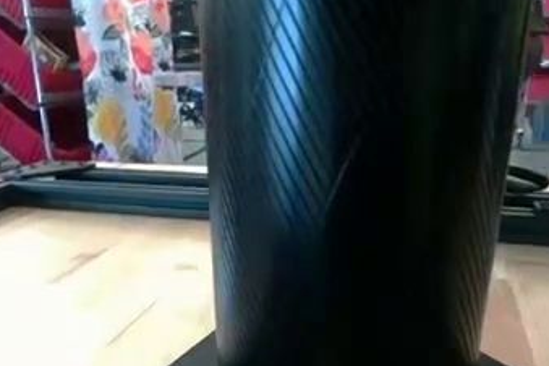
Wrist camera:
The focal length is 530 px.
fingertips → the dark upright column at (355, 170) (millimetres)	58
